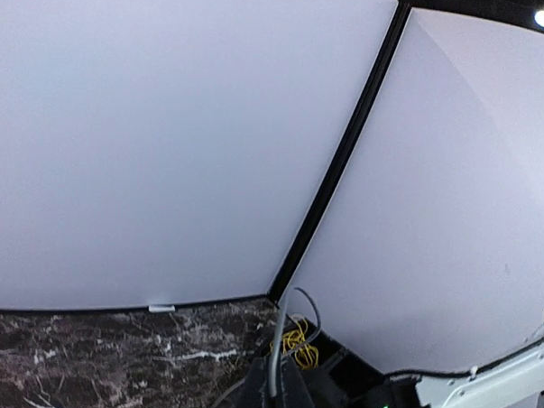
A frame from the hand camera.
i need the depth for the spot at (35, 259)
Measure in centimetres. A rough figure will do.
approx. 41cm
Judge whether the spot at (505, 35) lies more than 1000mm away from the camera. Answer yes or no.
no
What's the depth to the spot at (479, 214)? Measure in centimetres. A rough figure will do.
approx. 57cm
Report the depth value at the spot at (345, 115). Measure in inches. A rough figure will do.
approx. 31in
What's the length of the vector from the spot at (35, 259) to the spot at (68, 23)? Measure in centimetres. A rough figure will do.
approx. 37cm
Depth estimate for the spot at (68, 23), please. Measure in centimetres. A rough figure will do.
approx. 31cm
